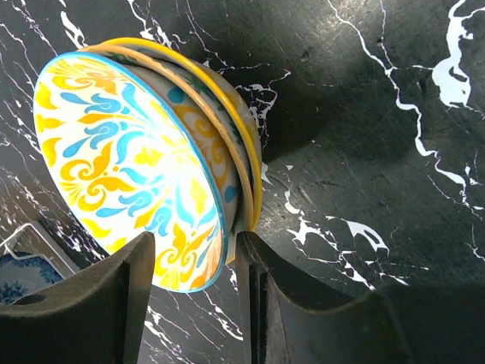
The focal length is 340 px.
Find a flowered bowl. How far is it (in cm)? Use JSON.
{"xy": [128, 166], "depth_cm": 20.2}
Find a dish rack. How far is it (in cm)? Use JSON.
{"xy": [29, 238], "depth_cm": 47.4}
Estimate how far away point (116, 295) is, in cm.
9.2
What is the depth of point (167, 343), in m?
0.415
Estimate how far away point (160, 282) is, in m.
0.178
